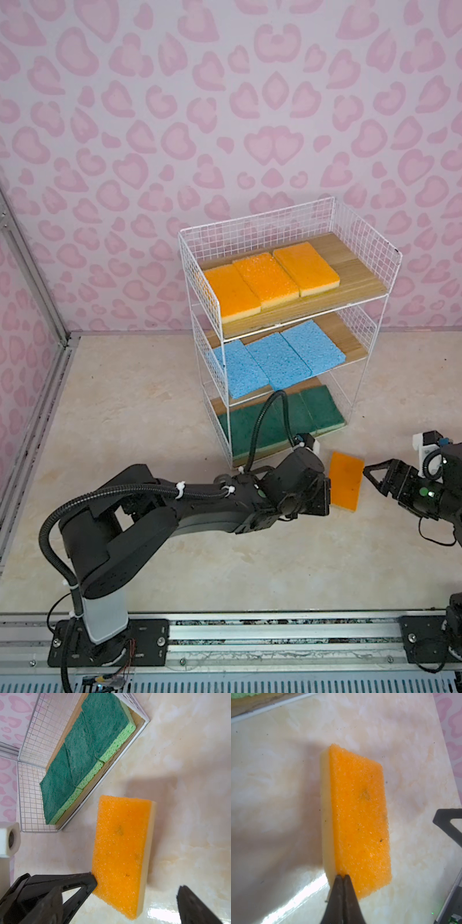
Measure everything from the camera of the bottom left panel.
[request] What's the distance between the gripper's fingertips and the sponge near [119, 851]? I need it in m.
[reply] 0.070 meters
